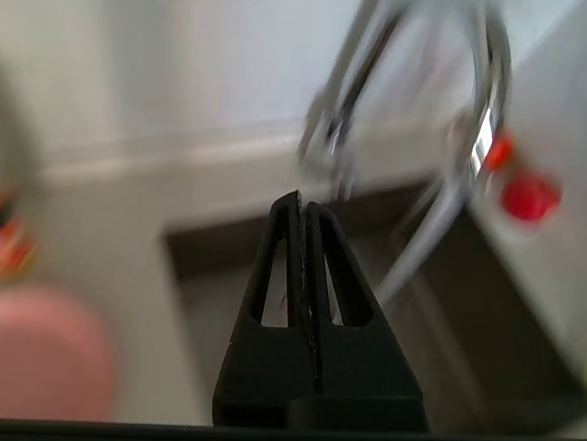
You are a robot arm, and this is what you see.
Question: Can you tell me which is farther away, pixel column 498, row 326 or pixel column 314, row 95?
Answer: pixel column 498, row 326

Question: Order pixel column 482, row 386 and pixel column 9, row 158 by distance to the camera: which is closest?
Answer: pixel column 9, row 158

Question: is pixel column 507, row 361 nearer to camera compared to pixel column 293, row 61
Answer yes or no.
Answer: no

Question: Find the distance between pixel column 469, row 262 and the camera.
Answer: ~28.3in

